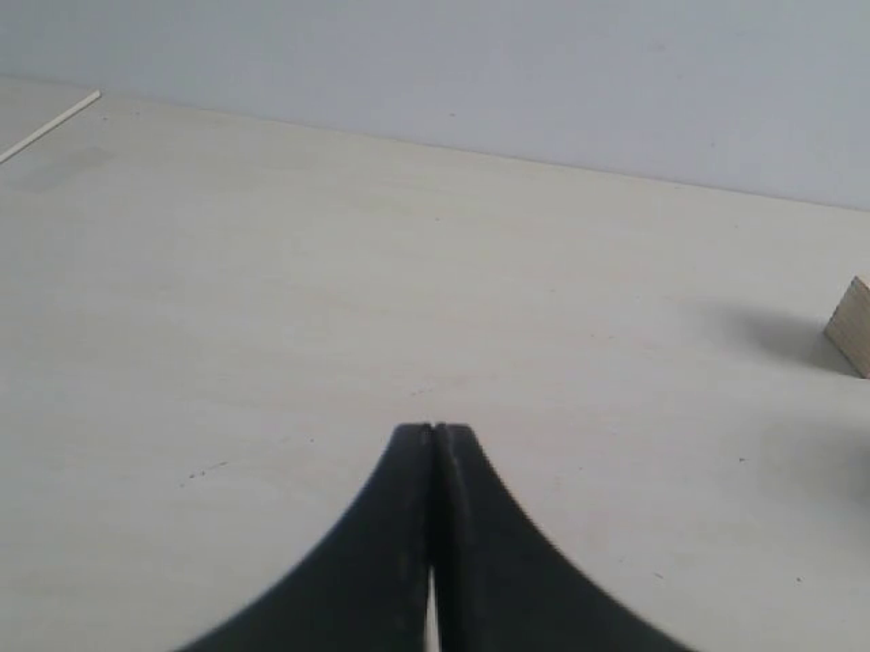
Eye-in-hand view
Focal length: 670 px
Project the fingertip-to-small pale wood cube @ [847, 329] vector onto the approach axis: how long is it?
(A) 32.6 cm (B) 22.2 cm
(A) 32.6 cm
In which lateral direction, left or right, does the small pale wood cube @ [847, 329] sit relative to the gripper?
(A) left (B) right
(B) right
